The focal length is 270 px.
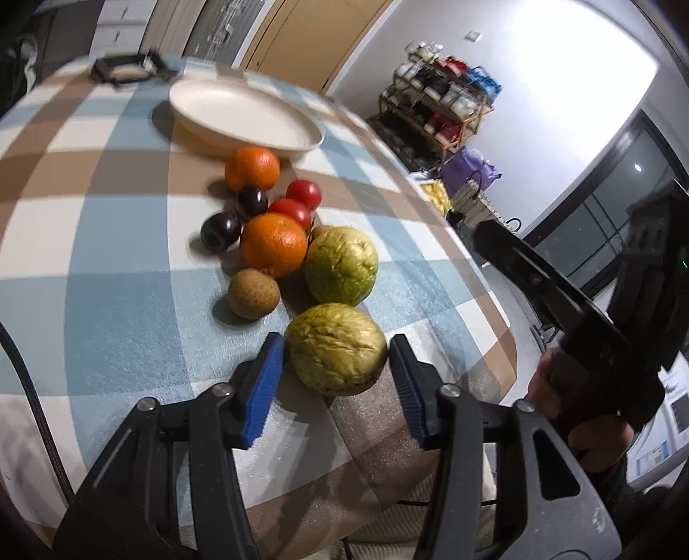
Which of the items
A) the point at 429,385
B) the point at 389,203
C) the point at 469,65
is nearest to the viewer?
the point at 429,385

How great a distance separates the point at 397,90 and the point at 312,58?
118.1 cm

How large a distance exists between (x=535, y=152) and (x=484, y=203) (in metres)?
0.999

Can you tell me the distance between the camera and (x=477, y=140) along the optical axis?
166.5cm

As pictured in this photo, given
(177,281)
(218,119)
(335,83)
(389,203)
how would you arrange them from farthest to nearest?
1. (335,83)
2. (389,203)
3. (218,119)
4. (177,281)

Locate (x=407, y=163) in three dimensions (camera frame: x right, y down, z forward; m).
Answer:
(0.499, -0.765, 1.738)

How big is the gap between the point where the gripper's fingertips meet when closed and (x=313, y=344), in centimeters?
1.6

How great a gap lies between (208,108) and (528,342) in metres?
2.537

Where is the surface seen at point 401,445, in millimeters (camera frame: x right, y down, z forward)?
(45, 123, 153)

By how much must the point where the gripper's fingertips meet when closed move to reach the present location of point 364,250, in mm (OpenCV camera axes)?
(17, -48, 37)

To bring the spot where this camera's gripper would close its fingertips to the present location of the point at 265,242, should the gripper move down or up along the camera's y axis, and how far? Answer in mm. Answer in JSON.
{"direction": "up", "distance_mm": 52}

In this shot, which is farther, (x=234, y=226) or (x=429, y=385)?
(x=234, y=226)

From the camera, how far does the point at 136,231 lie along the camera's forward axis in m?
0.142

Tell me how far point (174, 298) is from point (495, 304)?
45.3 cm

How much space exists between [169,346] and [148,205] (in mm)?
113

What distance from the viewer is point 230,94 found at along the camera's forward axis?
0.329 meters

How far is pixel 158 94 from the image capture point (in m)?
0.255

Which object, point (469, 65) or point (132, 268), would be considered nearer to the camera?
point (132, 268)

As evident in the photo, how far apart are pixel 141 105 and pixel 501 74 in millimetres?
2388

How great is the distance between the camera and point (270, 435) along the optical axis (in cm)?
11.9

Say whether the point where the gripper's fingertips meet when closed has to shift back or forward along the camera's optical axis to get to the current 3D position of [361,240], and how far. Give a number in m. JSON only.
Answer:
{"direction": "forward", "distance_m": 0.041}

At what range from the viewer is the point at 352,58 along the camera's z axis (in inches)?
90.55

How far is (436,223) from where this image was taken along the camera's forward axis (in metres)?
0.450

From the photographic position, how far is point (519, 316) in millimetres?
1986

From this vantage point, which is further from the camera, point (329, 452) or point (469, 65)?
point (469, 65)

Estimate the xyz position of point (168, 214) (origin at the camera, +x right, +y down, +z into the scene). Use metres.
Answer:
(-0.126, -0.042, 0.166)

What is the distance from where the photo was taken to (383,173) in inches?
17.99
